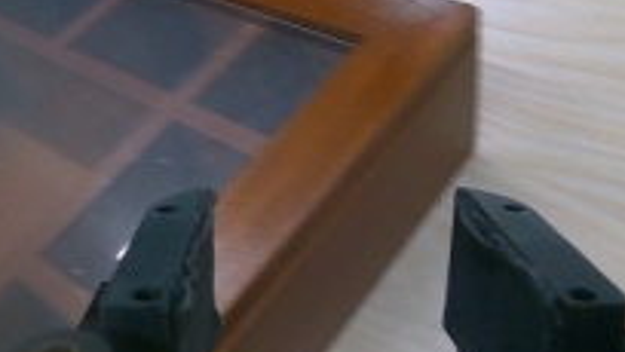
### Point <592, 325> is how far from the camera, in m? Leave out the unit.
0.073

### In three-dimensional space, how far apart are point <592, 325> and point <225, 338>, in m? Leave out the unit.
0.097

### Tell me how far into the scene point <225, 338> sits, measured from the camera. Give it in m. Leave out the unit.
0.153

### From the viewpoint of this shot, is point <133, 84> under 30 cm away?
yes

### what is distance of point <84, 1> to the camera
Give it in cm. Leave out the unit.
25.1

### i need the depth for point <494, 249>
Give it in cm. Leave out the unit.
8.6

